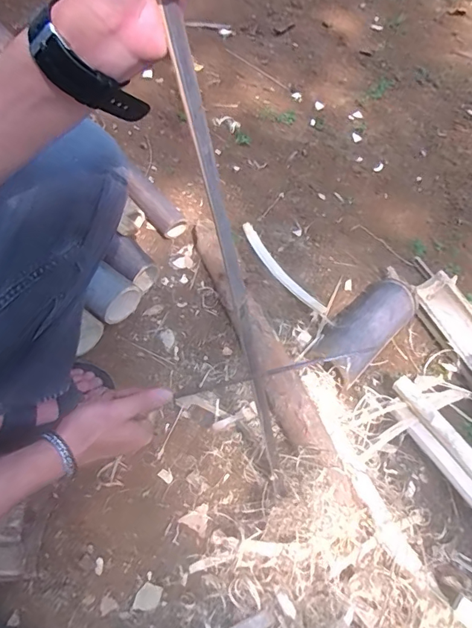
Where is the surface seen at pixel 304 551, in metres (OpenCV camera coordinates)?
(0.091, 0.316, 0.579)

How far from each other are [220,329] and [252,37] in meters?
1.073

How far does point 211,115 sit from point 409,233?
1.926ft

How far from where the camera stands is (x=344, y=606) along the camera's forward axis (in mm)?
553

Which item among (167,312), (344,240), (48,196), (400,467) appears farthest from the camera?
(344,240)

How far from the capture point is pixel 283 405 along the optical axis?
69.2cm

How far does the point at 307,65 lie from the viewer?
1332mm

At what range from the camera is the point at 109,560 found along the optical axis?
59.3 cm

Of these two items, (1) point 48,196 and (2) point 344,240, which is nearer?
(1) point 48,196

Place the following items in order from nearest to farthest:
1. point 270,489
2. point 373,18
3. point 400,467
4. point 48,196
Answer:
point 48,196, point 270,489, point 400,467, point 373,18

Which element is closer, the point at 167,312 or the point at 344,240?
the point at 167,312

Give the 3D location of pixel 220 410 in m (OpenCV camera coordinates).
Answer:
(-0.027, 0.160, 0.722)

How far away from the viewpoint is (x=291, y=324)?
2.677 ft

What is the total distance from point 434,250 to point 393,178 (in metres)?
0.243

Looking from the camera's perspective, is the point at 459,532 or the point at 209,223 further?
the point at 209,223

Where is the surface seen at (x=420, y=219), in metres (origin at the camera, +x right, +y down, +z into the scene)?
(0.440, -0.225, 1.037)

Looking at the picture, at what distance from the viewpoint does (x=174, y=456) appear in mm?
680

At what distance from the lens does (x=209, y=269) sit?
0.846m

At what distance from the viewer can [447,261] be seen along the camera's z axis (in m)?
0.967

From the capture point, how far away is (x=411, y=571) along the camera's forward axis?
0.628 m

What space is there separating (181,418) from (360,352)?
32.7 centimetres

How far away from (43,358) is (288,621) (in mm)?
465

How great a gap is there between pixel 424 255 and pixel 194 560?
0.763 m
